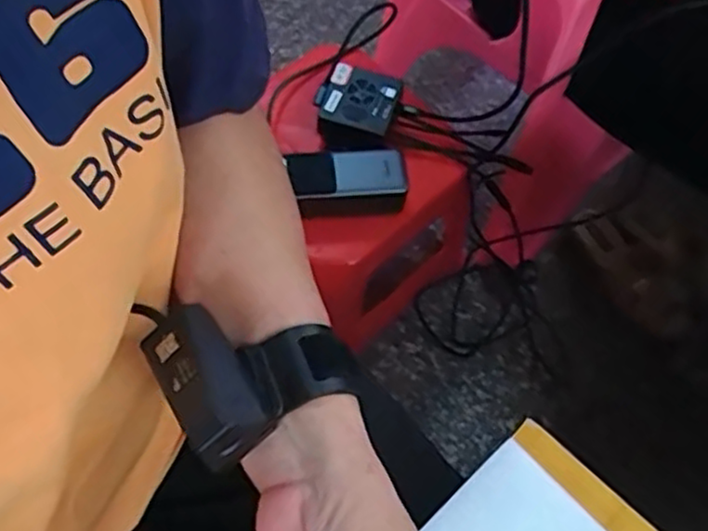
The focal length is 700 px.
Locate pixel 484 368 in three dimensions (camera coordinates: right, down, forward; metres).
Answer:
(0.199, 0.156, 1.069)

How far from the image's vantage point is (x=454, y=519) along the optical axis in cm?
41.1

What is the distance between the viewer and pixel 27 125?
23.6 centimetres

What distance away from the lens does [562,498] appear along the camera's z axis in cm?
41.6

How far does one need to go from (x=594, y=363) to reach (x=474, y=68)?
0.62 m

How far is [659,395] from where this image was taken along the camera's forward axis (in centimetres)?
109.6

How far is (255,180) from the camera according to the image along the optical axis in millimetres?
373

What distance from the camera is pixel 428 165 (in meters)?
0.88

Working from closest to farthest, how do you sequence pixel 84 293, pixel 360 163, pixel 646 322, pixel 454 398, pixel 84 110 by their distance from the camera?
1. pixel 84 110
2. pixel 84 293
3. pixel 360 163
4. pixel 454 398
5. pixel 646 322

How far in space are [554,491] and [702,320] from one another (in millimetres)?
818

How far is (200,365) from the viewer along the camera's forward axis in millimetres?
301

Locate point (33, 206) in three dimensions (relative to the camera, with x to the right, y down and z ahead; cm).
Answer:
(-11.4, -2.1, 24.9)

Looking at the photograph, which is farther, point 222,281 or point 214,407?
point 222,281

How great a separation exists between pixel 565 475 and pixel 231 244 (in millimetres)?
245

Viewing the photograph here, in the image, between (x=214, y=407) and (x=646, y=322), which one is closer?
(x=214, y=407)

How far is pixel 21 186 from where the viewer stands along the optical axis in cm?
24.1

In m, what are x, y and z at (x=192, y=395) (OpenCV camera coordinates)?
(-0.068, 0.055, 0.295)

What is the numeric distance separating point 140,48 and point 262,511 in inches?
8.02

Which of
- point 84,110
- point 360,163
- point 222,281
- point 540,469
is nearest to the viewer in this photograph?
point 84,110

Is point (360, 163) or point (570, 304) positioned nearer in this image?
point (360, 163)

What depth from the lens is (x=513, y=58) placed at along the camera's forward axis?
2.971 ft

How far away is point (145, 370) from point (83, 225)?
14.8cm

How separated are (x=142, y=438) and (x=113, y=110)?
0.705 feet
